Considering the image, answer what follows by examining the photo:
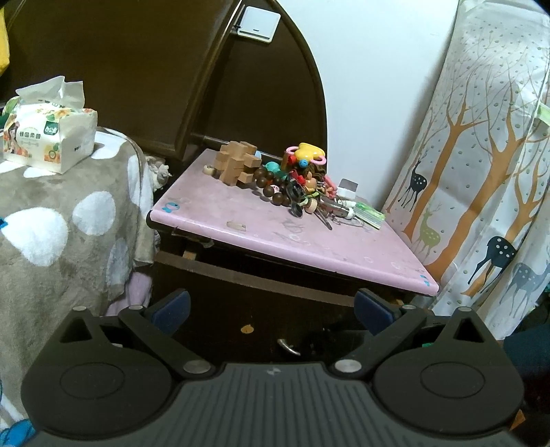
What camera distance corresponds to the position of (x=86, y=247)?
0.758ft

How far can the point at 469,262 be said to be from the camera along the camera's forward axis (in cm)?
35.9

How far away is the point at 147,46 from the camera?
1.172 ft

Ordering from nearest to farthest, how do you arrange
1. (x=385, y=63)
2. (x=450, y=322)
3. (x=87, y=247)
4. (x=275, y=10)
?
(x=450, y=322)
(x=87, y=247)
(x=275, y=10)
(x=385, y=63)

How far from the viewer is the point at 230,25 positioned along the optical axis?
1.249 feet

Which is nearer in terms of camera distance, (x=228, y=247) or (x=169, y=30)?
(x=228, y=247)

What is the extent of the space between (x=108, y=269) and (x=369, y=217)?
1.601ft

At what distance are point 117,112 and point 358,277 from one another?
504 mm

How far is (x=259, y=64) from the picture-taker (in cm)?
51.0

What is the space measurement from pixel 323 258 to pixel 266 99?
42.0 centimetres

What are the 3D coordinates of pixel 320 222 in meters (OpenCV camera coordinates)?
(0.082, -0.011, 0.430)

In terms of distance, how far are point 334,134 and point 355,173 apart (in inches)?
5.12

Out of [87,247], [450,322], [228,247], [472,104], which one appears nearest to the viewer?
[450,322]

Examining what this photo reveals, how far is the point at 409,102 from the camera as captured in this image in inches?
22.99

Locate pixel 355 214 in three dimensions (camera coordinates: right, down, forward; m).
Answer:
(0.180, -0.032, 0.534)

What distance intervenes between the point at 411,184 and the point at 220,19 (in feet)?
1.78

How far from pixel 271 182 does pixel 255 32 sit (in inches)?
14.22

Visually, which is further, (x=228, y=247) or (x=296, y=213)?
(x=296, y=213)

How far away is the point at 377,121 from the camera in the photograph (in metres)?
0.61

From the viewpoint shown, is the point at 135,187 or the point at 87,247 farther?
the point at 135,187

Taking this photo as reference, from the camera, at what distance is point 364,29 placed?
47.5 cm

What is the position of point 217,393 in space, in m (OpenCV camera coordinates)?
(-0.013, 0.037, 0.049)

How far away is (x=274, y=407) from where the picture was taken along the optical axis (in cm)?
4.6
